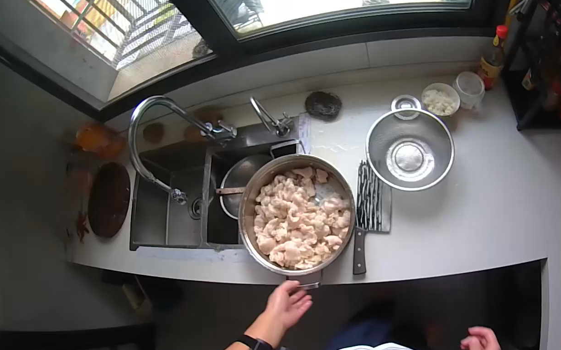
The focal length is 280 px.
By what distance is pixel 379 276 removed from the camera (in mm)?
634

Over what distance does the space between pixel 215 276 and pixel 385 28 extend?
2.878 ft

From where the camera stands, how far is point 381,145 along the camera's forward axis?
723 mm

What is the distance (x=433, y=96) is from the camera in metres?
0.665

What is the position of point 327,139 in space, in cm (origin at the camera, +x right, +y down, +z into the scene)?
(13.4, -10.3, 80.3)

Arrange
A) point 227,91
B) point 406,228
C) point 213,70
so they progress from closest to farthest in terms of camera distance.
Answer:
point 406,228, point 213,70, point 227,91

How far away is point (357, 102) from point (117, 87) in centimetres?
101.4

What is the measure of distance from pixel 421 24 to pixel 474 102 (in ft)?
0.867

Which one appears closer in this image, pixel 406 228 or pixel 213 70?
pixel 406 228

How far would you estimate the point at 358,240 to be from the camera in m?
0.675

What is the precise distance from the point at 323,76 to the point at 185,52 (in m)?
0.517

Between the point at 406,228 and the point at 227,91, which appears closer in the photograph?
the point at 406,228

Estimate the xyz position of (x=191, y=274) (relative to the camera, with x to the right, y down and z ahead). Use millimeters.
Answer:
(-310, 324, 872)

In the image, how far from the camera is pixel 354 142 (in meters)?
0.772

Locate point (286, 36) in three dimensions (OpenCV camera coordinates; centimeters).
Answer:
(0.2, -36.9, 69.0)

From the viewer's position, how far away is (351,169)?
744mm

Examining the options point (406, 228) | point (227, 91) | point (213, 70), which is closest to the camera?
point (406, 228)

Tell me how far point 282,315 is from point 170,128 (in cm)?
86.1

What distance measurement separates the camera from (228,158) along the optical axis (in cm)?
94.1

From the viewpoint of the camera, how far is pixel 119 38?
1202 mm

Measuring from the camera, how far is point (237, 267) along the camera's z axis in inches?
32.05

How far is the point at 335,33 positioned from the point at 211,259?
0.740m
